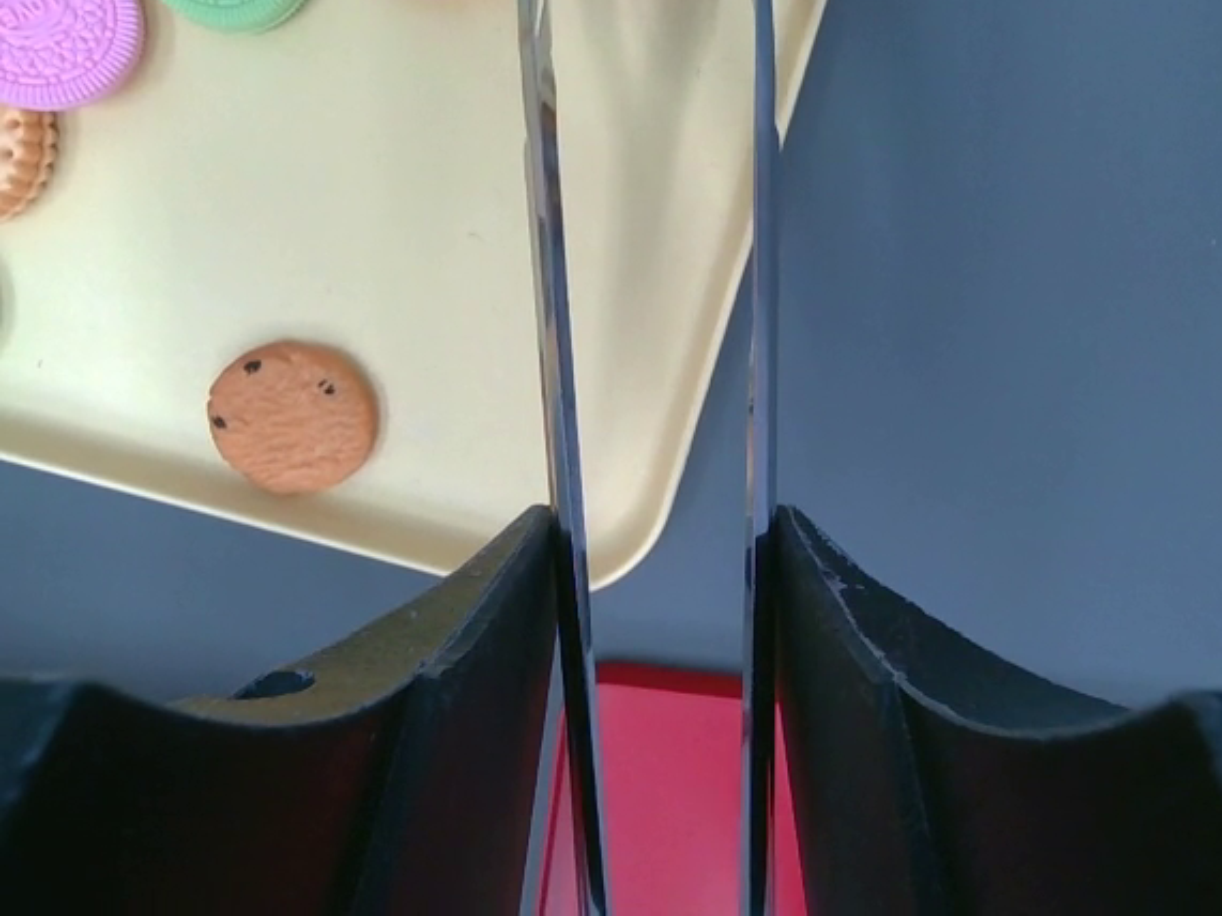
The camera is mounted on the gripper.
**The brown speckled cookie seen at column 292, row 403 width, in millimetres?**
About 44 millimetres, judging by the image.

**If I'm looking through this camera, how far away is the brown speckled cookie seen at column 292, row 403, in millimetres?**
Somewhere near 219 millimetres.

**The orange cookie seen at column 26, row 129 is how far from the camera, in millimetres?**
It's about 199 millimetres away.

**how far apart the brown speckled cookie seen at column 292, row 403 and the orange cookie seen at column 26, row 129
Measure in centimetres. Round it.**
That's roughly 9 centimetres.

